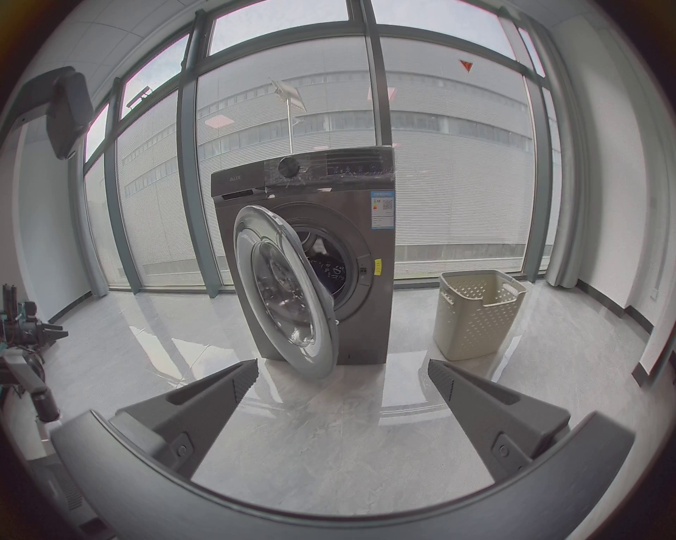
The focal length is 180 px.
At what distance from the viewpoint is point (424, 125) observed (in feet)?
3.046

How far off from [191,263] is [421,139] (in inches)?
84.61

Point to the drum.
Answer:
(327,263)

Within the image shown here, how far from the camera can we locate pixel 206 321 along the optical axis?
109.1cm

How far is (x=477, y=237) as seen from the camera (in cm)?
123.5

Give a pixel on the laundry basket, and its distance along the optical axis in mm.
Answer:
[479,312], 585 mm

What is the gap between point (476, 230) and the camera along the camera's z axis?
3.974ft

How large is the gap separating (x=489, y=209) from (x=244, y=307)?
1738 millimetres

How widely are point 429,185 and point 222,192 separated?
1.203m

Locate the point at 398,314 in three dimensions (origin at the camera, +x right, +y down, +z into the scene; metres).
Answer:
(0.370, 0.285, 1.086)

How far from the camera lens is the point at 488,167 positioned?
1008 millimetres

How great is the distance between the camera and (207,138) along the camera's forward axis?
3.398 ft

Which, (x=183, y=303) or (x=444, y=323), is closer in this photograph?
(x=444, y=323)

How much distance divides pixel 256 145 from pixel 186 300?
4.852ft

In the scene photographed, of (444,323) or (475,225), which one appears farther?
(475,225)

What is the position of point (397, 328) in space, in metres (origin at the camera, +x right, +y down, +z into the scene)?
(0.325, 0.335, 0.967)

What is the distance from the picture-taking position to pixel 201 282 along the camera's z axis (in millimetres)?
1532

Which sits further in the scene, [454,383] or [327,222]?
[327,222]

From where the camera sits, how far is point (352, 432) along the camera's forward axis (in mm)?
479
